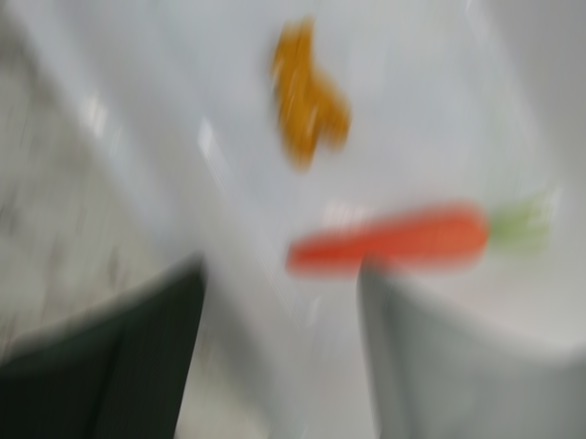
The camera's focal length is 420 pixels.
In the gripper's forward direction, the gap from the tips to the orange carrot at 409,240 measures 4 inches.
